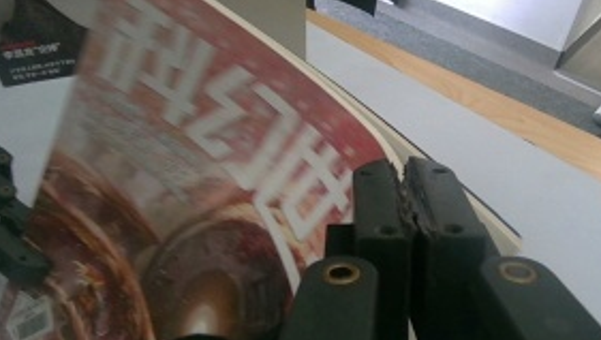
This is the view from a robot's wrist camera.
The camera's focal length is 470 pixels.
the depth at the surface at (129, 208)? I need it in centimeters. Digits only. 19.9
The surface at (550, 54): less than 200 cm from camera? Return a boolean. true
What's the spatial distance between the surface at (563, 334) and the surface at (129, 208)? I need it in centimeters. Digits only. 17.7
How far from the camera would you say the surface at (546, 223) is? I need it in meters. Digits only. 0.363
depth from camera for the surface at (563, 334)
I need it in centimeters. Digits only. 5.4
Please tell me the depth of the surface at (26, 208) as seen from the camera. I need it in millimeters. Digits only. 282
